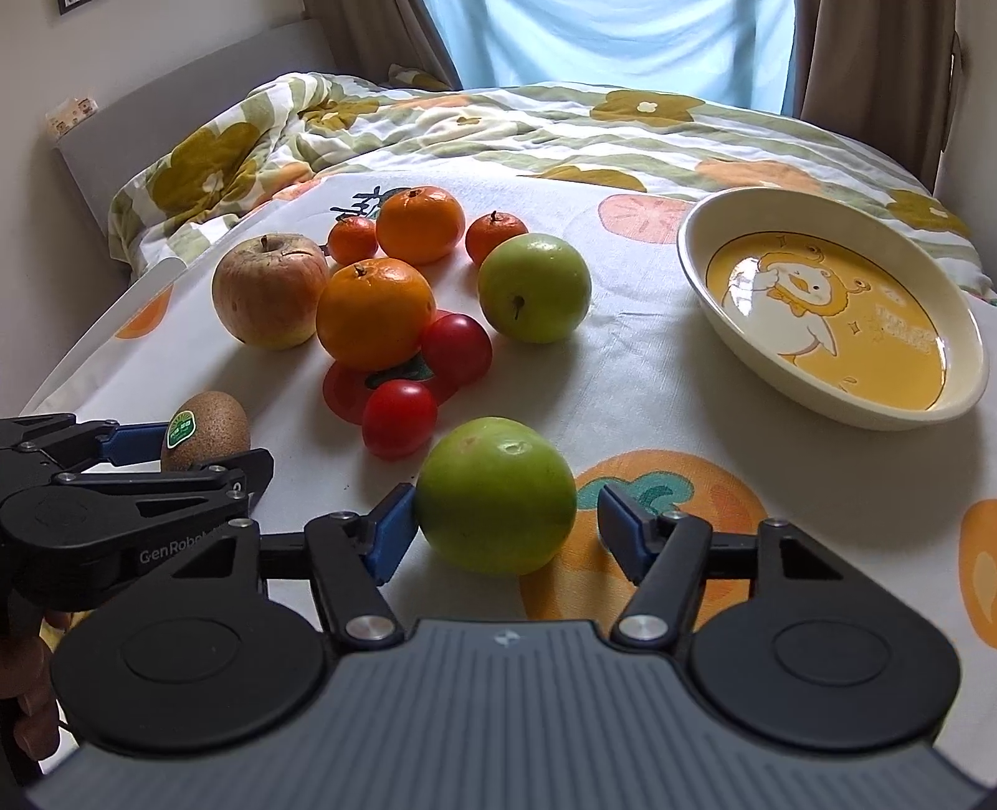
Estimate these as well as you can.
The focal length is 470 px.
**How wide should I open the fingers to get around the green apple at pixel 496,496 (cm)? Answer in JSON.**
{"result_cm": 4.5}

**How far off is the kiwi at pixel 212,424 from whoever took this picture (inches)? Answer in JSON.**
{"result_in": 6.9}

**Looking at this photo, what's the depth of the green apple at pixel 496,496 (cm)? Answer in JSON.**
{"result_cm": 11.8}

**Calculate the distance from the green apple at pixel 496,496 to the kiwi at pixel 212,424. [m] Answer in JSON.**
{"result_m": 0.139}

